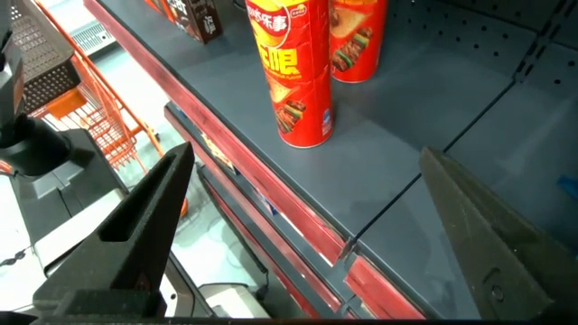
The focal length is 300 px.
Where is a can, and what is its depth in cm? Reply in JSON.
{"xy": [290, 22], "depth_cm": 21.0}
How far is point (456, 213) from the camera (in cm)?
9.3
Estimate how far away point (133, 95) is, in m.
2.029
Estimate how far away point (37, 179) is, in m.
0.505
